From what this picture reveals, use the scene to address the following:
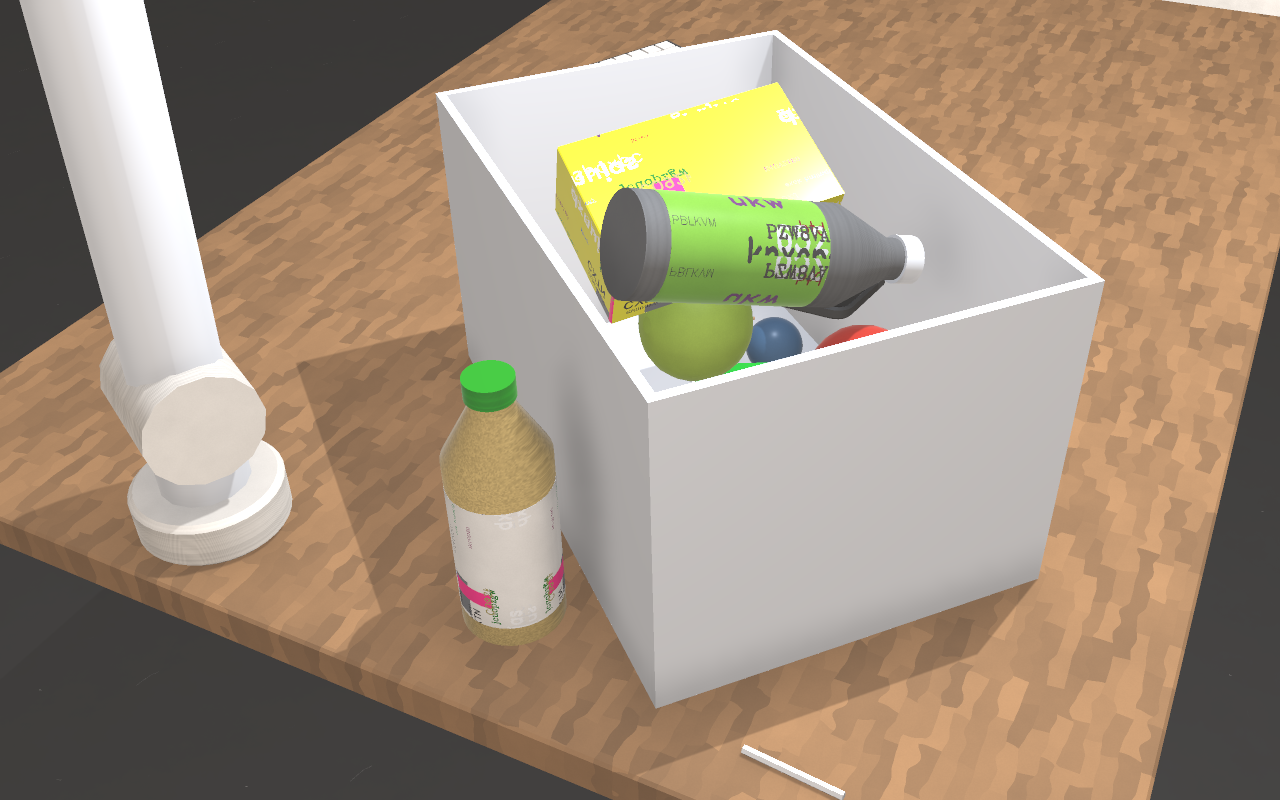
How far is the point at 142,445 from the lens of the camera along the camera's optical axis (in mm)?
781

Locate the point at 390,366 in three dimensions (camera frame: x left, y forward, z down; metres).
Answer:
(0.194, 1.024, -0.026)

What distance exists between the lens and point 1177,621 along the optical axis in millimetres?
795

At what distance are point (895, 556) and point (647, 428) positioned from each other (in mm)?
207

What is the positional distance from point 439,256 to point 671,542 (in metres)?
0.550

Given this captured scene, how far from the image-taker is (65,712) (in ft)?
6.239

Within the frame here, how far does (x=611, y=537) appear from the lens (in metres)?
0.748

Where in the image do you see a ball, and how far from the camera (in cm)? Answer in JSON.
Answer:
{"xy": [774, 340], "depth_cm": 97.1}

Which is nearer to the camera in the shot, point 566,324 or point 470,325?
point 566,324

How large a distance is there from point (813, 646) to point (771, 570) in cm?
8.1

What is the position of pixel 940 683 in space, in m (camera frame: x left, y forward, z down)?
(-0.174, 0.761, 0.164)

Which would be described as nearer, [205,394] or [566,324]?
[566,324]

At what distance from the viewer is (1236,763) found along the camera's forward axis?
1783 mm

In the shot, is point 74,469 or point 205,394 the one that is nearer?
point 205,394

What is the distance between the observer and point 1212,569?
207.4 centimetres

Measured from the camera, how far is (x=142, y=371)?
0.783m

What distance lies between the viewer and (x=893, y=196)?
863 millimetres

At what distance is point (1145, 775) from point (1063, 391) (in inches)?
8.31
